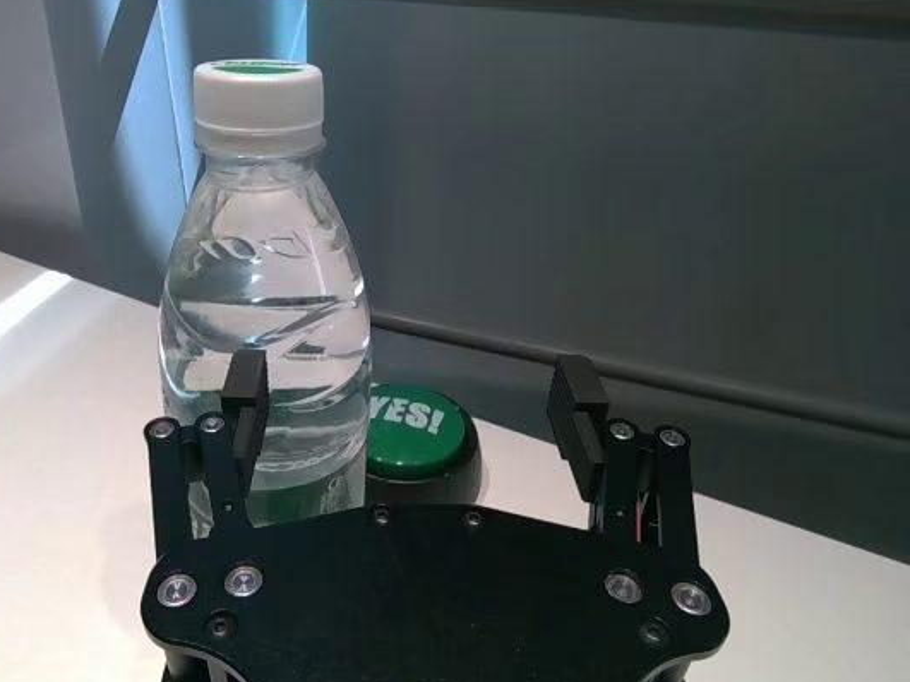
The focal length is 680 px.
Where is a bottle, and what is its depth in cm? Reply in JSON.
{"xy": [264, 276], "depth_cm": 15.3}
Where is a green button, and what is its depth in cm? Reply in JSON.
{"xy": [417, 427], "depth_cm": 33.0}
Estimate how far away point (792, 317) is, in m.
0.772
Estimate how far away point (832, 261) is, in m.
0.731
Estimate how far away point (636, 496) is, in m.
0.136
